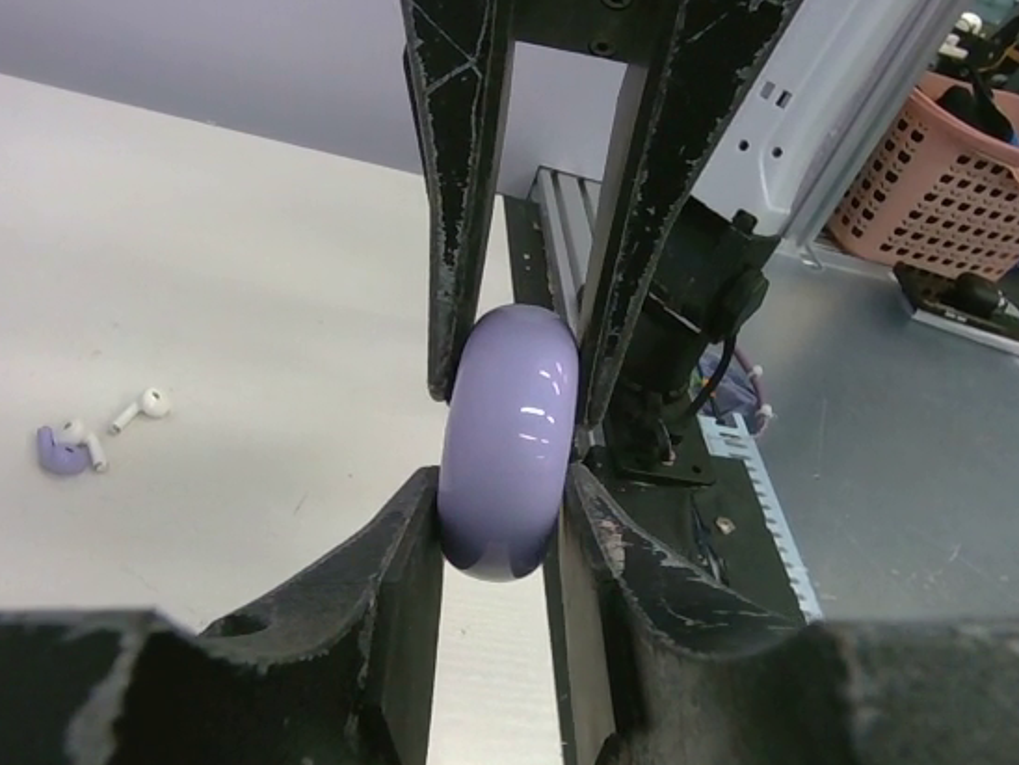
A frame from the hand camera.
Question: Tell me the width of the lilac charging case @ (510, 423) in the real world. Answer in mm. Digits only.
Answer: 20

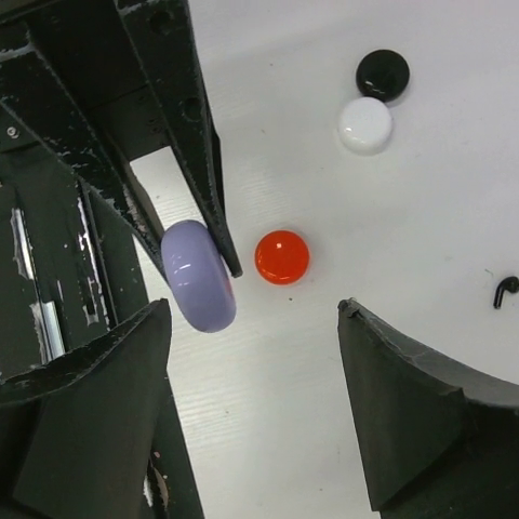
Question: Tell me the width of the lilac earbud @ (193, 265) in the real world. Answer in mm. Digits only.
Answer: 23

